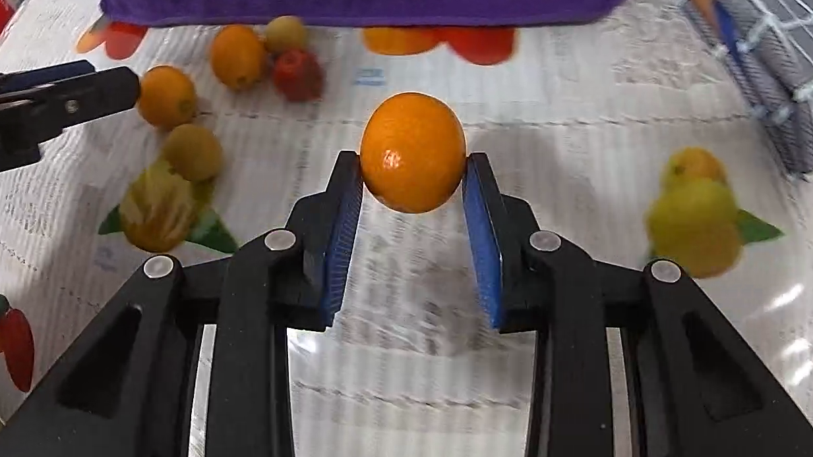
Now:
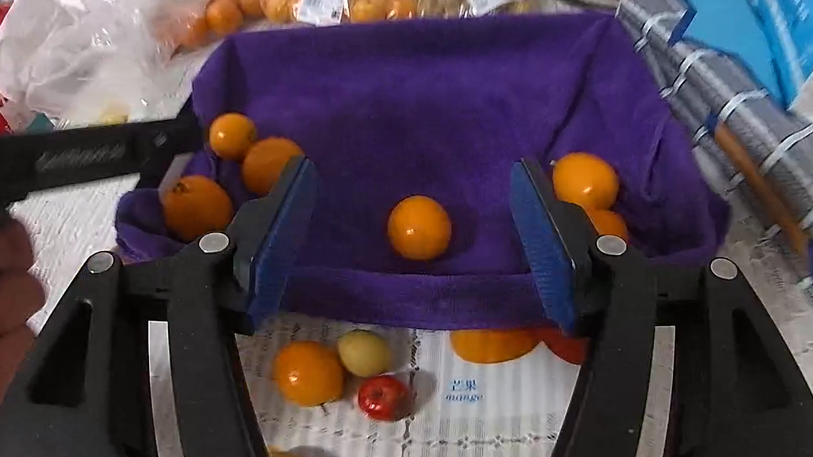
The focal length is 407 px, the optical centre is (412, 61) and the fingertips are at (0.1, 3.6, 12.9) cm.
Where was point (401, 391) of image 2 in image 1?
[312, 65]
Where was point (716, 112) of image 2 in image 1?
out of view
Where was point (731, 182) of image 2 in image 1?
out of view
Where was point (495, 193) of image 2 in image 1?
out of view
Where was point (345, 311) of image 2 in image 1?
[278, 8]
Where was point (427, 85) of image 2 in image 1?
out of view
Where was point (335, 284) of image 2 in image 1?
out of view
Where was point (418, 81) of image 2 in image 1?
out of view
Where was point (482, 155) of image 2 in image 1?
out of view
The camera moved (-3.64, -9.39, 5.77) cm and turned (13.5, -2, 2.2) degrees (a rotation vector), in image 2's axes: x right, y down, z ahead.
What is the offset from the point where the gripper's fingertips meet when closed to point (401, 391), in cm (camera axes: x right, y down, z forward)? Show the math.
Match in image 1: (312, 65)
Lens distortion: too large to triangulate
Depth by eye ≈ 12.9 cm
Right of the camera ≈ -0.4 cm
Down from the camera ≈ 13.9 cm
From the fingertips = (right, down, depth) - fingertips = (-0.4, 13.9, 12.9) - (0.1, 3.6, 12.9) = (-0.5, 10.3, 0.0) cm
Would closing now pinch that exact spot? no
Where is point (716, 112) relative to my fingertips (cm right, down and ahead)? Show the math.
Match in image 1: out of view, so can't triangulate
Depth by eye ≈ 19.4 cm
Right of the camera ≈ 18.4 cm
Down from the camera ≈ 3.1 cm
From the fingertips = (right, down, depth) - fingertips = (18.4, 3.1, 19.4) - (0.1, 3.6, 12.9) = (18.3, -0.5, 6.5) cm
Would closing now pinch that exact spot? no
